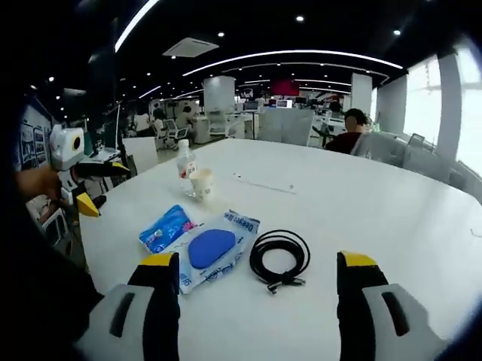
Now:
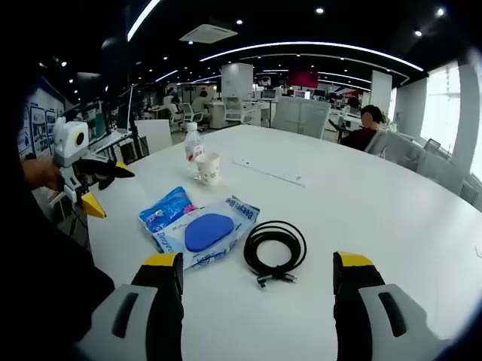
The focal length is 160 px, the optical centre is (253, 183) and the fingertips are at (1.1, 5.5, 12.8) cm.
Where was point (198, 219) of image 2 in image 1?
[199, 236]
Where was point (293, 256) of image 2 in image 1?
[298, 261]
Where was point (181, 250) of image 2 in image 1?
[186, 267]
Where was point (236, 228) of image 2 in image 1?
[238, 241]
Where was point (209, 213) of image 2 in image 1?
[210, 229]
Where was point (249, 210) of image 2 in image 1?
[249, 222]
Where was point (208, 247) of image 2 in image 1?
[213, 262]
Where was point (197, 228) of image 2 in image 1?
[200, 245]
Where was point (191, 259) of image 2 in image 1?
[199, 276]
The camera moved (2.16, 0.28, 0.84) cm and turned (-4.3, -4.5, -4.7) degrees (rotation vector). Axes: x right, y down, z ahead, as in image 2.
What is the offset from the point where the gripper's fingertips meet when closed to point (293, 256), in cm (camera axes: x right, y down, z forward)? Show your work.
Same point in image 1: (298, 261)
Lens distortion: significant, but it mostly cancels in the depth
Without the rotation = (298, 261) rotated by (4.3, 4.5, 4.7) degrees = (304, 252)
Disparity in x = 304 - 293 = 11 px
Pixels from centre = 304 - 253 = 51 px
Depth = (focal length · move right - pixels from centre · move ahead) / disparity = (160 · 2.16 - 51 · 0.84) / 11 = (345.6 - 42.84) / 11 = 302.76 / 11 = 27.5 cm
Right of the camera ≈ 7.5 cm
Down from the camera ≈ 13.7 cm
Offset = (right, down, depth) - fingertips = (7.5, 13.7, 27.5) - (1.1, 5.5, 12.8) = (6.4, 8.2, 14.7) cm
Would closing now pinch that exact spot? no
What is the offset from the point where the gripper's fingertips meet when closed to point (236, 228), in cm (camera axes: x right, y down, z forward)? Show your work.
Same point in image 1: (238, 241)
Lens distortion: small
Without the rotation = (238, 241) rotated by (4.3, 4.5, 4.7) degrees = (247, 227)
Disparity in x = 247 - 236 = 11 px
Pixels from centre = 247 - 253 = -6 px
Depth = (focal length · move right - pixels from centre · move ahead) / disparity = (160 · 2.16 - (-6) · 0.84) / 11 = (345.6 - (-5.04)) / 11 = 350.64 / 11 = 31.9 cm
Right of the camera ≈ -3.6 cm
Down from the camera ≈ 9.1 cm
Offset = (right, down, depth) - fingertips = (-3.6, 9.1, 31.9) - (1.1, 5.5, 12.8) = (-4.7, 3.6, 19.1) cm
Would closing now pinch that exact spot? no
